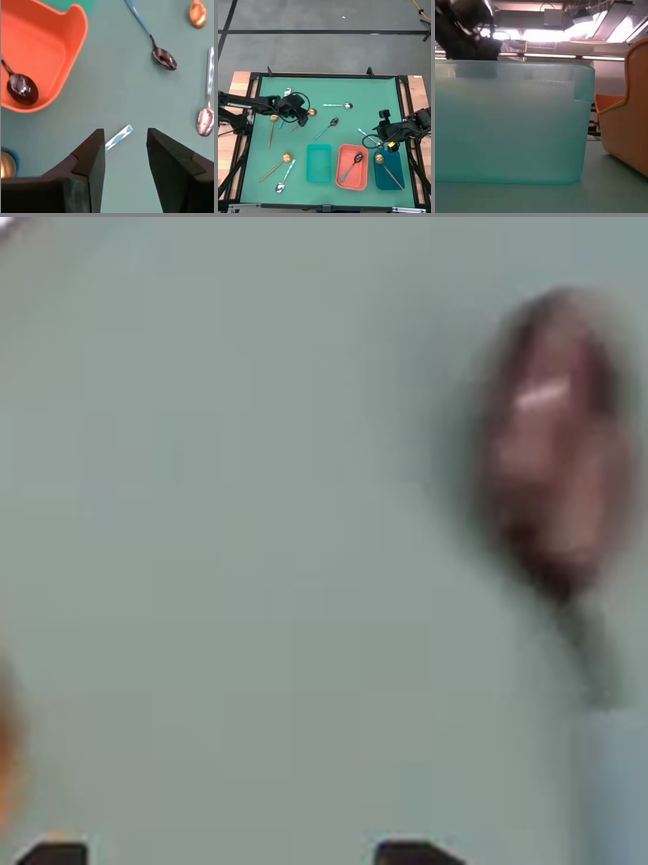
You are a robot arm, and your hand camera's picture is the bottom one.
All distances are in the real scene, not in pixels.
distance from the point at (x=210, y=488) to the point at (x=123, y=501) is roughly 0.7 in
Seen from the camera, the point at (x=336, y=480) lies at a depth of 10.8 in.
From the lens, the point at (x=489, y=601) is about 10.8 in away.
